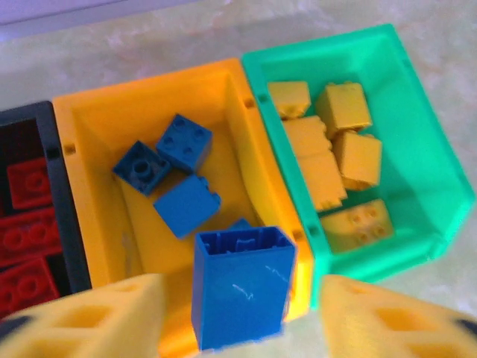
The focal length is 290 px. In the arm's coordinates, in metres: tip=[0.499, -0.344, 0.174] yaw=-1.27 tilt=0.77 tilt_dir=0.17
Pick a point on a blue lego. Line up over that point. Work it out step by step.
Blue lego: at (242, 287)
Where the gripper would land: (241, 270)
Offset right in the image ≈ 0.000 m
Offset up in the image ≈ -0.005 m
Image right, in the arm's axes = (cos(yaw), sin(yaw)) = (cos(-1.27), sin(-1.27)) = (0.296, -0.955)
Image up, in the arm's axes = (-sin(yaw), cos(yaw)) = (0.955, 0.296)
Move = offset right × image right + offset up × image up = 0.000 × (0.296, -0.955) + (-0.005) × (0.955, 0.296) = (-0.005, -0.001) m
Target = tip + move = (0.499, -0.344) + (-0.005, -0.001) = (0.494, -0.345) m
Length of the move = √((-0.005)² + (-0.001)²) = 0.005 m
Lined up before the move (within 0.02 m)? 0.005 < 0.02, so yes
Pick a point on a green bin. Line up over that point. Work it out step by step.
Green bin: at (320, 45)
Where the gripper would land: (241, 270)
Offset right in the image ≈ 0.063 m
Offset up in the image ≈ 0.148 m
Image right, in the arm's axes = (cos(yaw), sin(yaw)) = (cos(-1.27), sin(-1.27)) = (0.296, -0.955)
Image up, in the arm's axes = (-sin(yaw), cos(yaw)) = (0.955, 0.296)
Move = offset right × image right + offset up × image up = 0.063 × (0.296, -0.955) + 0.148 × (0.955, 0.296) = (0.160, -0.016) m
Target = tip + move = (0.499, -0.344) + (0.160, -0.016) = (0.659, -0.360) m
Length of the move = √(0.160² + (-0.016)²) = 0.161 m
Lined up before the move (within 0.02 m)? 0.161 ≥ 0.02, so no
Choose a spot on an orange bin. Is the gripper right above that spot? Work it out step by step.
Orange bin: at (149, 86)
Where the gripper would land: (241, 270)
Offset right in the image ≈ -0.052 m
Offset up in the image ≈ 0.107 m
Image right, in the arm's axes = (cos(yaw), sin(yaw)) = (cos(-1.27), sin(-1.27)) = (0.296, -0.955)
Image up, in the arm's axes = (-sin(yaw), cos(yaw)) = (0.955, 0.296)
Move = offset right × image right + offset up × image up = -0.052 × (0.296, -0.955) + 0.107 × (0.955, 0.296) = (0.087, 0.081) m
Target = tip + move = (0.499, -0.344) + (0.087, 0.081) = (0.586, -0.263) m
Length of the move = √(0.087² + 0.081²) = 0.119 m
Lined up (within 0.02 m)? 0.119 ≥ 0.02, so no
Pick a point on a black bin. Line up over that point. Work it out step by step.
Black bin: at (54, 186)
Where the gripper would land: (241, 270)
Offset right in the image ≈ -0.099 m
Offset up in the image ≈ 0.040 m
Image right, in the arm's axes = (cos(yaw), sin(yaw)) = (cos(-1.27), sin(-1.27)) = (0.296, -0.955)
Image up, in the arm's axes = (-sin(yaw), cos(yaw)) = (0.955, 0.296)
Move = offset right × image right + offset up × image up = -0.099 × (0.296, -0.955) + 0.040 × (0.955, 0.296) = (0.009, 0.106) m
Target = tip + move = (0.499, -0.344) + (0.009, 0.106) = (0.508, -0.238) m
Length of the move = √(0.009² + 0.106²) = 0.106 m
Lined up before the move (within 0.02 m)? 0.106 ≥ 0.02, so no
